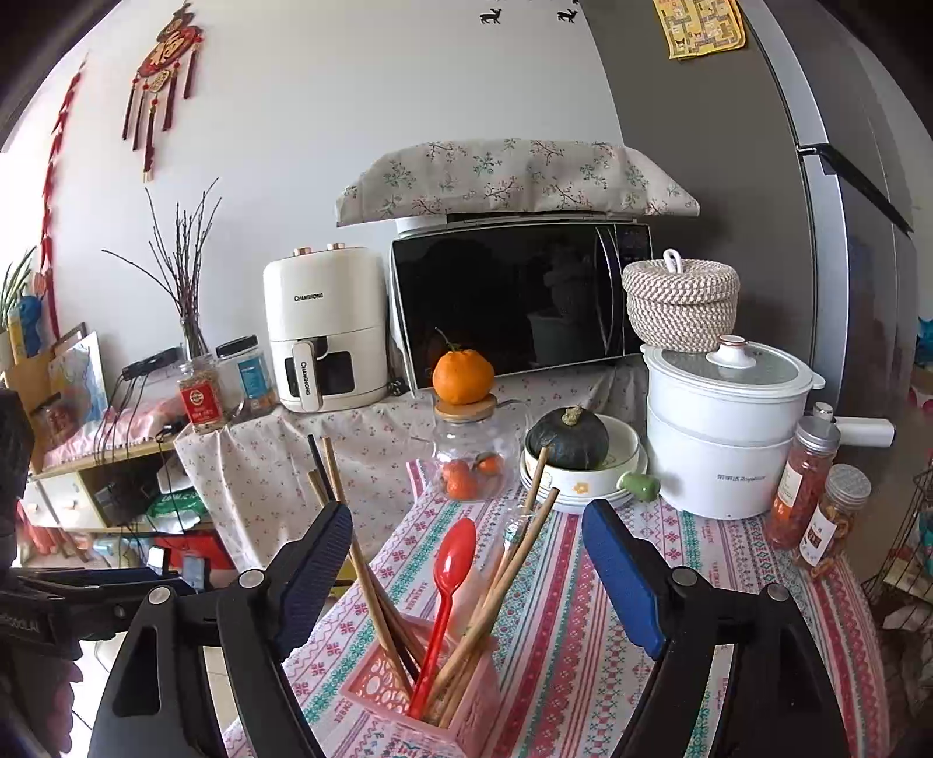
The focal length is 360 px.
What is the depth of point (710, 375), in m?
0.326
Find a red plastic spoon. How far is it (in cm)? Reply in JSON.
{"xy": [458, 548], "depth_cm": 17.8}
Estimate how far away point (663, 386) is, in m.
0.361
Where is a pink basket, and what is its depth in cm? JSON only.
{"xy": [371, 685], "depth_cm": 17.5}
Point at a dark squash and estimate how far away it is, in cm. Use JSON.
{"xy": [575, 435], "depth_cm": 40.9}
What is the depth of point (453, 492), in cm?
47.7
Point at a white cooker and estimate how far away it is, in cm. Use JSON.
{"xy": [723, 411], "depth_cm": 29.3}
